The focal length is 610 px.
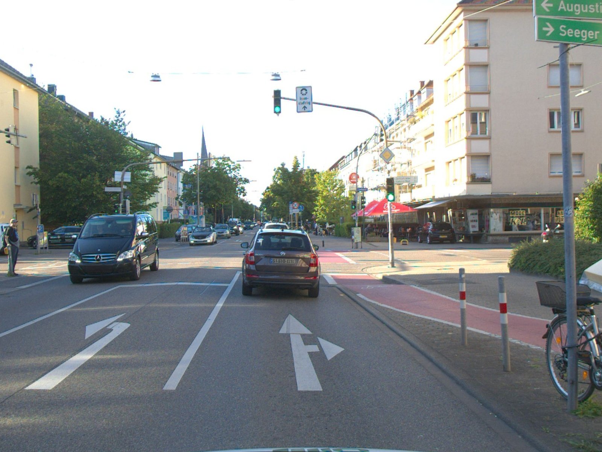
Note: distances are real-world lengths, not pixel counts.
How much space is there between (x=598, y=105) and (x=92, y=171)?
3575 cm

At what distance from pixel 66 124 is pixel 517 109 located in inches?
1285

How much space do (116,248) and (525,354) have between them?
12673 millimetres

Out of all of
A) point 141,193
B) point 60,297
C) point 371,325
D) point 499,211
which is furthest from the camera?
point 141,193

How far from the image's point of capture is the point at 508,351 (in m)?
7.23

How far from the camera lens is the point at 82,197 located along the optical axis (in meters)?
44.6

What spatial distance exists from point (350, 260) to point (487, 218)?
18611mm

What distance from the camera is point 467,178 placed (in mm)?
39467

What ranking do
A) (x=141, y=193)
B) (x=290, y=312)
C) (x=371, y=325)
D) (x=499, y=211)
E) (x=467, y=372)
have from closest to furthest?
(x=467, y=372) → (x=371, y=325) → (x=290, y=312) → (x=499, y=211) → (x=141, y=193)

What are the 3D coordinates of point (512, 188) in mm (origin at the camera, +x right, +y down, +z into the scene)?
(13696, -2313, 39577)

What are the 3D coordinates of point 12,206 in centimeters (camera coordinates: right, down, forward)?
(-2102, -135, 4384)

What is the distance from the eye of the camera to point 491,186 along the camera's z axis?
39.5 meters

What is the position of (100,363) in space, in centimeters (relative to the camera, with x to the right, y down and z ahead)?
(-221, 144, 667)

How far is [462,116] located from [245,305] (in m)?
32.4

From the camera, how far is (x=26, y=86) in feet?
153

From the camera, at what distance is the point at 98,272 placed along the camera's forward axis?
16.9 m

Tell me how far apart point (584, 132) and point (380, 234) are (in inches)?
618

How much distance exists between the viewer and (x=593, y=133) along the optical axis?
131 feet

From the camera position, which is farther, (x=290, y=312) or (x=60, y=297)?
(x=60, y=297)

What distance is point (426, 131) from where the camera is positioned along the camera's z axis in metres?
52.0

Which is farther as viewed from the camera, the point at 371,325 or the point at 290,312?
the point at 290,312

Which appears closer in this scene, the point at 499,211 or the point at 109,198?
the point at 499,211

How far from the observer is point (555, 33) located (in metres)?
4.98
